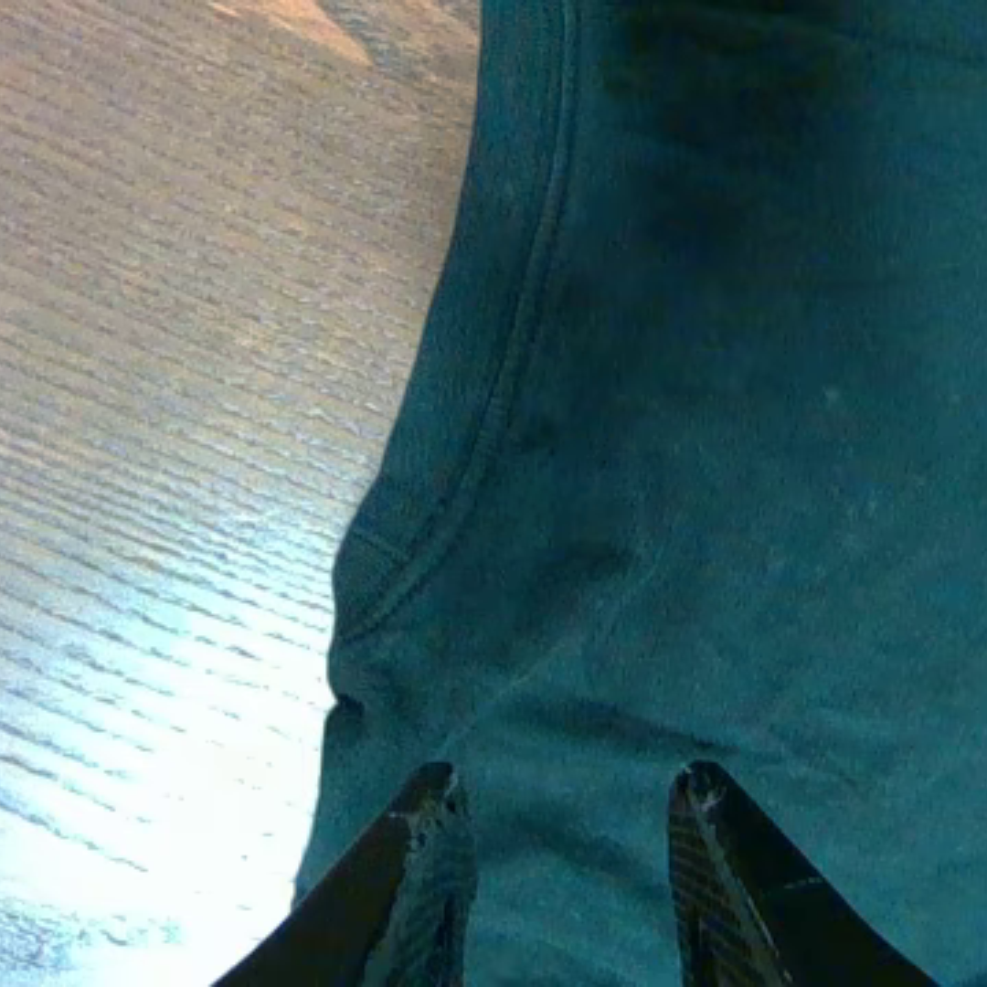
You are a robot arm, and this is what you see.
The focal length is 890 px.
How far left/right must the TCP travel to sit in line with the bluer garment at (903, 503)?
right 3.1 in
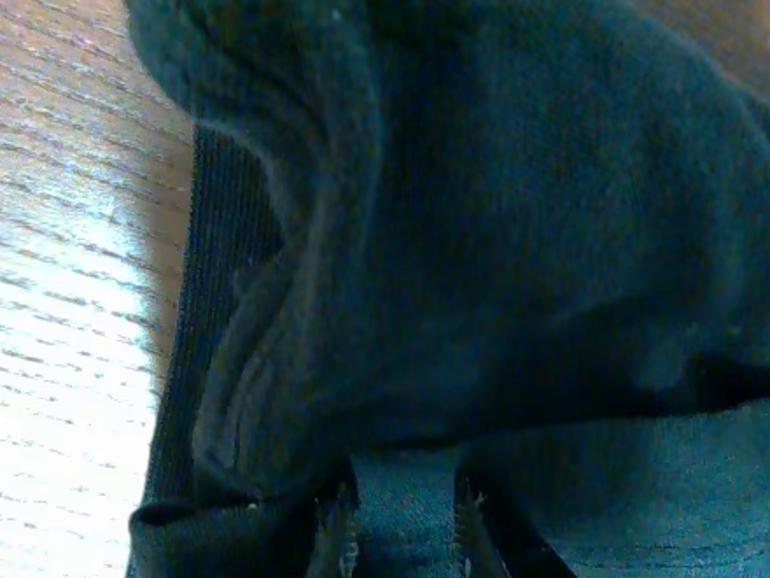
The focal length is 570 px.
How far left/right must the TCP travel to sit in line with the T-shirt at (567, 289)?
right 1.0 in
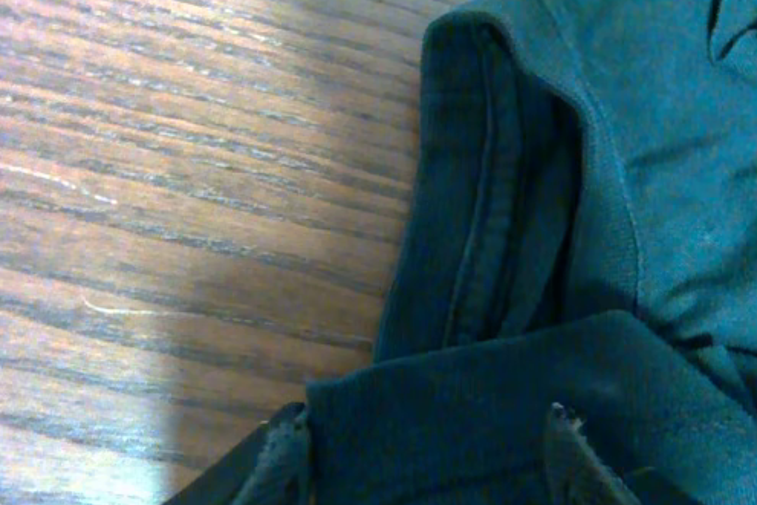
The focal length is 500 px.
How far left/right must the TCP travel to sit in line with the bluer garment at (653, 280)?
right 2.0 in
